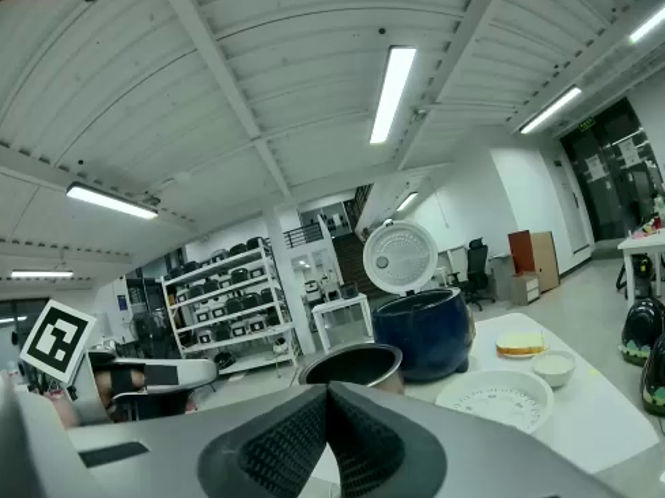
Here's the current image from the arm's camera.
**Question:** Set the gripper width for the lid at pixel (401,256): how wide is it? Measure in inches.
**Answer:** 10.4 in.

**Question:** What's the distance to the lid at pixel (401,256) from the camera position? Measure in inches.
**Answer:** 28.3 in.

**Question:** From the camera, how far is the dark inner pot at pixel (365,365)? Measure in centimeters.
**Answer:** 51.2 cm.

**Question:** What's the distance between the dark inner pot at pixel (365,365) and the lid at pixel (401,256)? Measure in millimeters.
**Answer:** 408 mm.

